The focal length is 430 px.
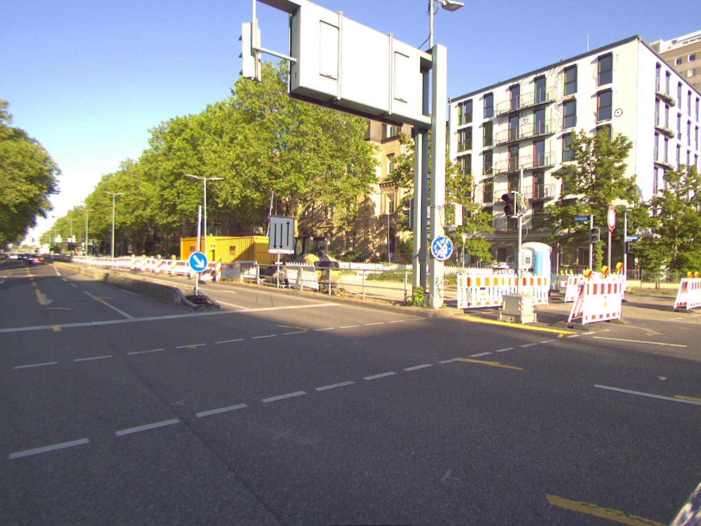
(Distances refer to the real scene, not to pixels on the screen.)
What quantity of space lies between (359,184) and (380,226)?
9.89 metres

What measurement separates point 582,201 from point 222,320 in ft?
88.6

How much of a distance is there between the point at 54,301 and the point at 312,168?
2547 cm

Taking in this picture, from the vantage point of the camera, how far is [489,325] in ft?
31.2

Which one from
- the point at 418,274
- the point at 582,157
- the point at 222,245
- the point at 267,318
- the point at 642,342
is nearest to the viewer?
the point at 642,342

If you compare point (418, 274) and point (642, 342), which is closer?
point (642, 342)

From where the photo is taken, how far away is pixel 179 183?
55.8 m

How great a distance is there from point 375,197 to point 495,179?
1318cm

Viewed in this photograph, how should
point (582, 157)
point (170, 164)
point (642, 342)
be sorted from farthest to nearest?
point (170, 164)
point (582, 157)
point (642, 342)

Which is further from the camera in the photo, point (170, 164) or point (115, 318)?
point (170, 164)

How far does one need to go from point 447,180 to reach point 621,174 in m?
12.4

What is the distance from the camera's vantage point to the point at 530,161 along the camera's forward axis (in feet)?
131

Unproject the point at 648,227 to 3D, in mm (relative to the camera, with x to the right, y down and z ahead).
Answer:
(23911, -2743, 33765)

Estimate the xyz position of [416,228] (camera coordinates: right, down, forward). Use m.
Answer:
(1.86, -0.95, 12.19)

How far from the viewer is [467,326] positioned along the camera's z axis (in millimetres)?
9352

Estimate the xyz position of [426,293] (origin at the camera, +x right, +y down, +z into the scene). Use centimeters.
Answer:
(209, 79, 1188)

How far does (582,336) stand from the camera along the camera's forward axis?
8035 millimetres

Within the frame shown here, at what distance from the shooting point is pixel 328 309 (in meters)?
12.2

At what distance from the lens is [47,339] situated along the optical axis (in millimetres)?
8280

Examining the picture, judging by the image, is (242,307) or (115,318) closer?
(115,318)

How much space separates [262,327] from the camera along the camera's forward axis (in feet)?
30.6

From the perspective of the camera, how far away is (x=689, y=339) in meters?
7.86

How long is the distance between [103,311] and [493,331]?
400 inches
